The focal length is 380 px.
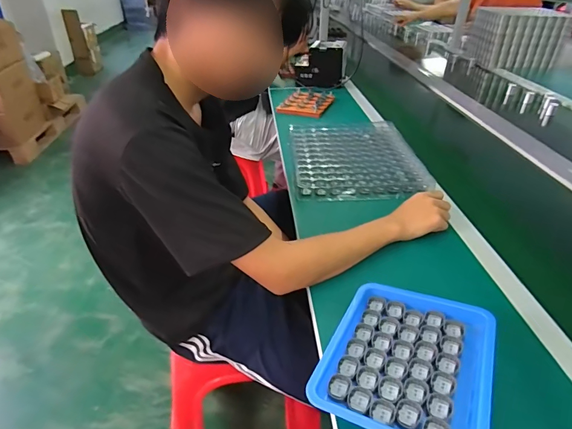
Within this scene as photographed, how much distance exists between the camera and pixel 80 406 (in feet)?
3.811

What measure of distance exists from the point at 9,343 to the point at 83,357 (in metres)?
0.292

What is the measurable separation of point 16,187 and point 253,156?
1587 millimetres

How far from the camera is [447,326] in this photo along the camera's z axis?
49.2 cm

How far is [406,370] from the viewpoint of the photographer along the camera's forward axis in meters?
0.437

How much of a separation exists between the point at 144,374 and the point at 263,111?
1.082 metres

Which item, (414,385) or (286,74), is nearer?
(414,385)

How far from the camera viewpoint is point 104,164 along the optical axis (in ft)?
1.819

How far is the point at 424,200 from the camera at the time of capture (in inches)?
27.22

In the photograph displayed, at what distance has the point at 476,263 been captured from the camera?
64.6cm

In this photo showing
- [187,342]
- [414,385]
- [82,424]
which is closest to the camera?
[414,385]

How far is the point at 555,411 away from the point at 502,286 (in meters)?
0.185

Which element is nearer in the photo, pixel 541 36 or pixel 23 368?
pixel 23 368

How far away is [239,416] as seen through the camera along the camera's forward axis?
1.139 metres

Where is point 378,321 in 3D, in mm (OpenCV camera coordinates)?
(124, 143, 510)

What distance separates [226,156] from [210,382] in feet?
1.636

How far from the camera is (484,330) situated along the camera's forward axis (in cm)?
46.4

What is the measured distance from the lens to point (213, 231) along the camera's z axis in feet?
1.792

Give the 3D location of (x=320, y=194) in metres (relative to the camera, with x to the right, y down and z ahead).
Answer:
(0.076, -0.044, 0.835)

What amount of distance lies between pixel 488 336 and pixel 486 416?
109 mm

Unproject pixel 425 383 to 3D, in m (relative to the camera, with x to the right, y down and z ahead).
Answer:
(0.154, 0.187, 0.421)

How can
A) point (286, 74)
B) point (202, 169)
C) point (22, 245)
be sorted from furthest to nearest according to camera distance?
point (22, 245) > point (286, 74) > point (202, 169)
